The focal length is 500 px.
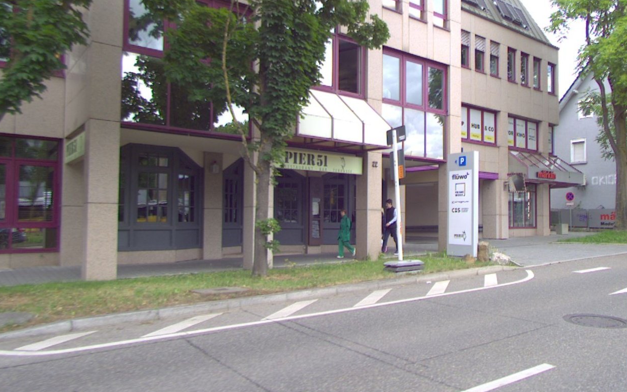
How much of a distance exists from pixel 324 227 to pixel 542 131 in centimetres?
1504

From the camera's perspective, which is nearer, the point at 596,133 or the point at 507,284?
the point at 507,284

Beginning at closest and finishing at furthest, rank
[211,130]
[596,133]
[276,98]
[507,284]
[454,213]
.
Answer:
[507,284] < [276,98] < [211,130] < [454,213] < [596,133]

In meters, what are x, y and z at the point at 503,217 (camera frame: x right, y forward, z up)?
(9.23, 23.77, -1.01)

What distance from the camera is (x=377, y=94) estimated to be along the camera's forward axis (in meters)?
15.2

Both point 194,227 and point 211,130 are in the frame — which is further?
point 194,227

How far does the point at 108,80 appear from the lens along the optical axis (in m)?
11.0

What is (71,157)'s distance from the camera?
13531 millimetres

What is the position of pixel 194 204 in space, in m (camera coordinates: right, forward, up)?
(-3.57, 15.56, -0.25)

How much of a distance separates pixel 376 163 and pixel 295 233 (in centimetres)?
424

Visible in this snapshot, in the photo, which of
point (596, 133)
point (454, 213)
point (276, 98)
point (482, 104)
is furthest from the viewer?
point (596, 133)

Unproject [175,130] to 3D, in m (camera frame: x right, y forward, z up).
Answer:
(-3.28, 12.33, 1.51)

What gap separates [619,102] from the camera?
877 inches

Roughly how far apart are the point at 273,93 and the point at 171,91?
3.10 meters

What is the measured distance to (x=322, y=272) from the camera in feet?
34.4

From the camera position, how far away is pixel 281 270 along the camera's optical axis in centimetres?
1111

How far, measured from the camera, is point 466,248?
14101mm

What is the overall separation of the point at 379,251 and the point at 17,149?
33.9 ft

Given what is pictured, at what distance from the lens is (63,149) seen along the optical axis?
44.2 feet

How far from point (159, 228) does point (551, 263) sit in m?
10.6

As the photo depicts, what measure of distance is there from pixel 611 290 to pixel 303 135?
8.49 m

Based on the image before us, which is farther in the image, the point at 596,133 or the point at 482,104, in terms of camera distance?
the point at 596,133

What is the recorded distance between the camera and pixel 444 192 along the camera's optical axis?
17.2 m
